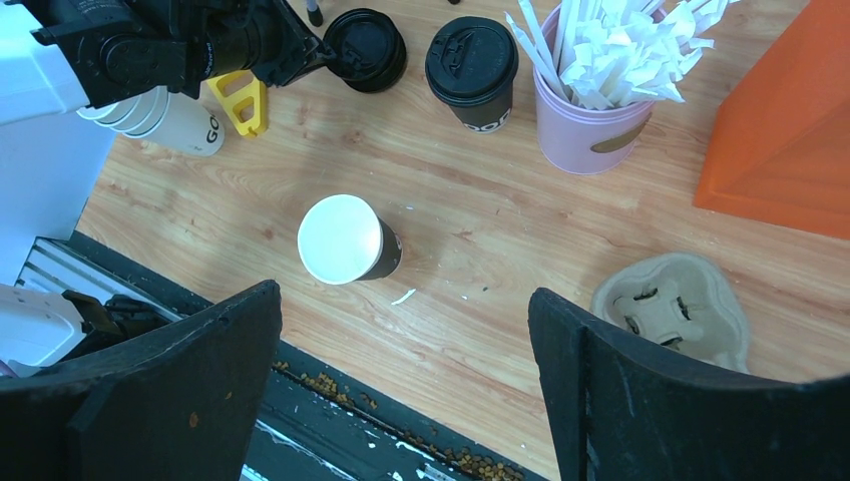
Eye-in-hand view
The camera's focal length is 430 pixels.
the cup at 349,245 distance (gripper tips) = 28 cm
